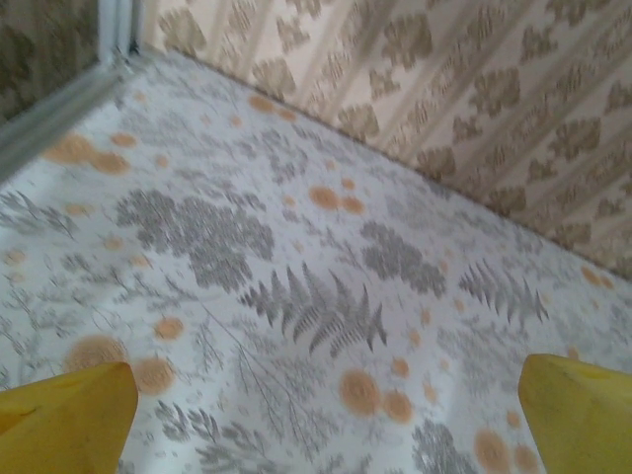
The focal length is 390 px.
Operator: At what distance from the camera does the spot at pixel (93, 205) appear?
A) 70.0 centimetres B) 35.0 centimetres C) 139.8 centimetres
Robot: B
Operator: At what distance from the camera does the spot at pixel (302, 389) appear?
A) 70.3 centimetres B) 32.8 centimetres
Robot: B
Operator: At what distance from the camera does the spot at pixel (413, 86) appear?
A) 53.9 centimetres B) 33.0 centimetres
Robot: A
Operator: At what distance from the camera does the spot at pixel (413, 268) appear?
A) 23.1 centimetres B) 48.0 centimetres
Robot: B
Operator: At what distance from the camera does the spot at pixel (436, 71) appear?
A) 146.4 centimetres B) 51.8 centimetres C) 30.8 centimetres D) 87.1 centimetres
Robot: B
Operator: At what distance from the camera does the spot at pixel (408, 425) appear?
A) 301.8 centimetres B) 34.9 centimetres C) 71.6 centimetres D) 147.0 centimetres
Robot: B
